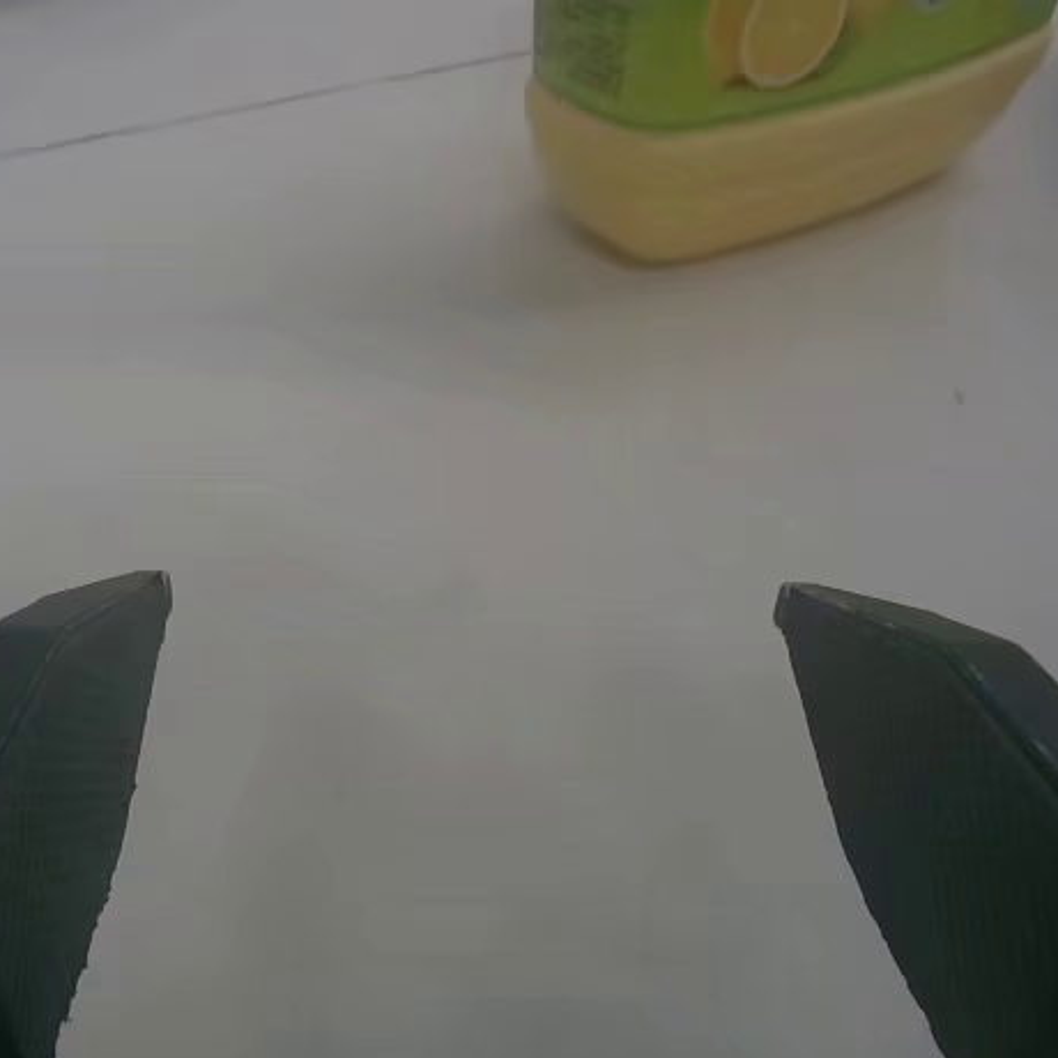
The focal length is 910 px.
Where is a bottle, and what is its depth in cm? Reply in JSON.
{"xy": [702, 127], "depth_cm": 18.7}
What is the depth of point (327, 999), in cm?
9.4
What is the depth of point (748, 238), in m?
0.215
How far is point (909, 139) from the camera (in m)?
0.202
